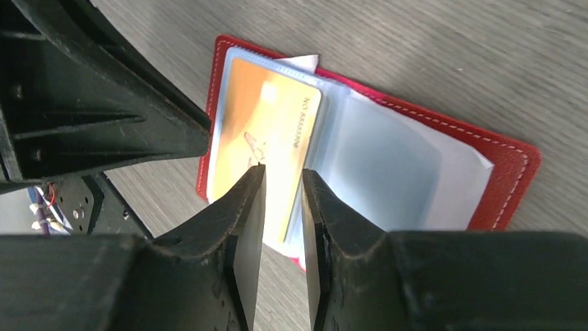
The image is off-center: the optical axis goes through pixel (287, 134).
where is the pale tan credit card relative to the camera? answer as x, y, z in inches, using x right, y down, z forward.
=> -0.3, -0.6, 6.8
